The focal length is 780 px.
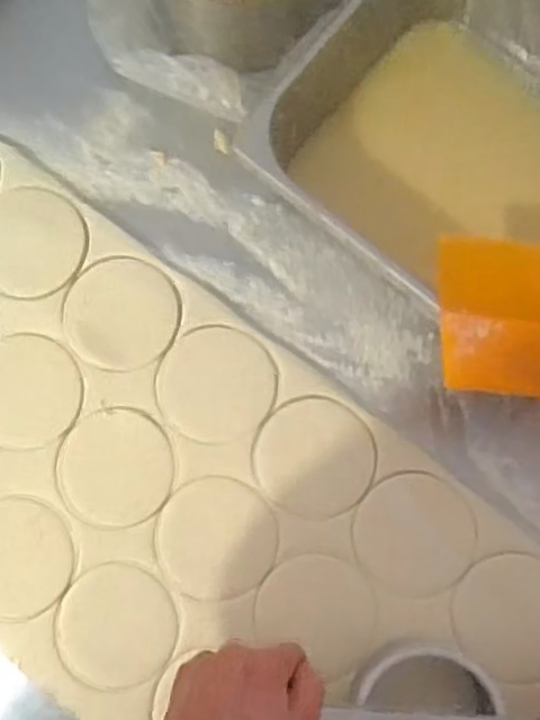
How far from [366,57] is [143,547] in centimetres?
44.7

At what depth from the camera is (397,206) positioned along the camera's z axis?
2.383ft

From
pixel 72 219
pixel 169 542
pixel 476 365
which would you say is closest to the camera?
pixel 476 365

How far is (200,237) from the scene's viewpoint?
69.4 cm

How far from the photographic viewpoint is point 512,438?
25.60 inches

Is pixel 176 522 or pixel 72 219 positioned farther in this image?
pixel 72 219

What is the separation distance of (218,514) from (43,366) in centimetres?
19.6

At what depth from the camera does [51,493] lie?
0.63m

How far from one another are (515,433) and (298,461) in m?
0.18

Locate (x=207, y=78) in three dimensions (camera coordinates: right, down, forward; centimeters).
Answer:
(-5.4, -23.4, 68.4)

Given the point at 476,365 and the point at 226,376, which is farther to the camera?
the point at 226,376

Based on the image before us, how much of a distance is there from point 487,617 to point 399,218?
1.158 ft

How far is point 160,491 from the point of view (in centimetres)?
63.5

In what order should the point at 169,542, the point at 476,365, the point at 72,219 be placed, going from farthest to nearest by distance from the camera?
the point at 72,219 → the point at 169,542 → the point at 476,365

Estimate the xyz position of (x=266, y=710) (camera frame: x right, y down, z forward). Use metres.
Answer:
(-0.003, 0.231, 0.494)

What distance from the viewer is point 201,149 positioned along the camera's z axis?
71.7 cm

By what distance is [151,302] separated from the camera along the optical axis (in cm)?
67.6

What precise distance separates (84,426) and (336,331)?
0.23 meters

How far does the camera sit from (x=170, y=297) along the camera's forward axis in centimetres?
67.6

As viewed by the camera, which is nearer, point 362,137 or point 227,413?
point 227,413

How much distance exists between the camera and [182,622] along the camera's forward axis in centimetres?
60.7

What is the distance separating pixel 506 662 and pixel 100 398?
39.0 centimetres

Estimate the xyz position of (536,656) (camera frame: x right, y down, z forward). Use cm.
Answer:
(20.7, 23.2, 60.0)
